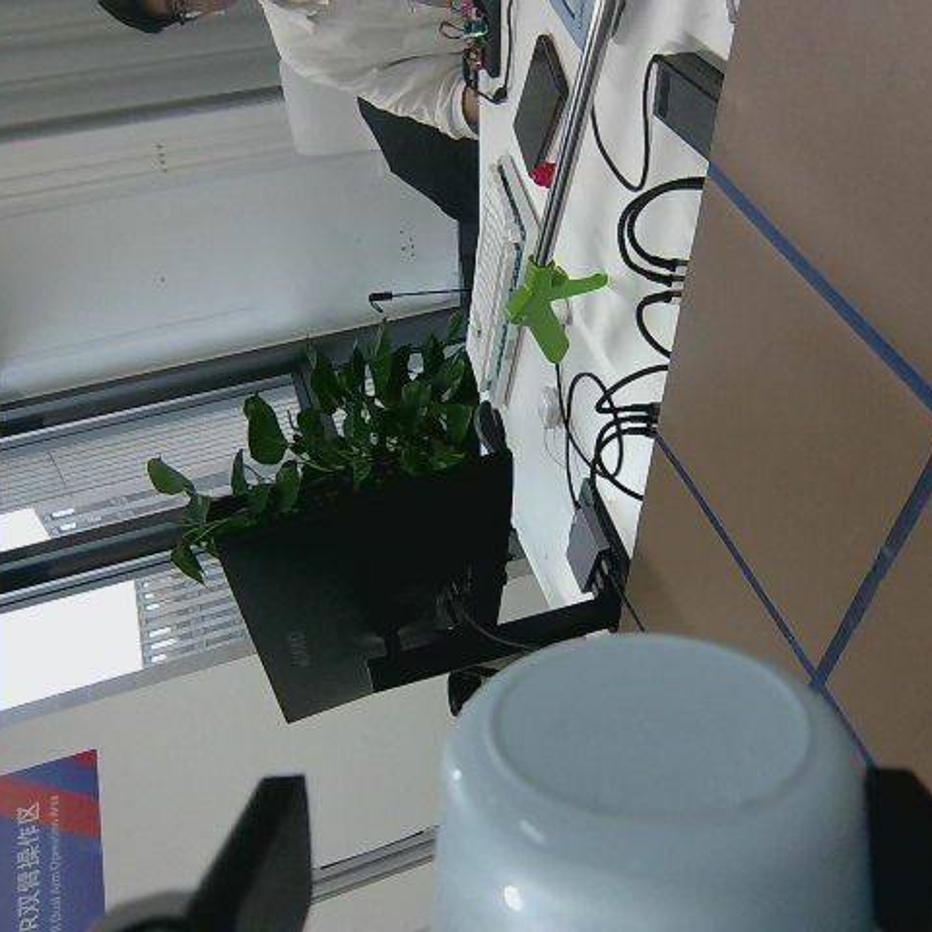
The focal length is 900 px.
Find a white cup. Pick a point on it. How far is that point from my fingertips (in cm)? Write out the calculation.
Where the fingertips would meet: at (579, 791), depth: about 16.0 cm
White cup: at (645, 781), depth: about 12.0 cm
Forward = object depth - fingertip depth = 12.0 - 16.0 = -4.0 cm
Right of the fingertips: about 0.6 cm
Down from the fingertips: about -1.6 cm
Straight-line distance = sqrt(forward^2 + right^2 + down^2) = sqrt((-4.0)^2 + 0.6^2 + (-1.6)^2) = 4.3 cm
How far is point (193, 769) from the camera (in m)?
2.432
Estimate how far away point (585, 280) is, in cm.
94.1
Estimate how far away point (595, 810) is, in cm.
11.6
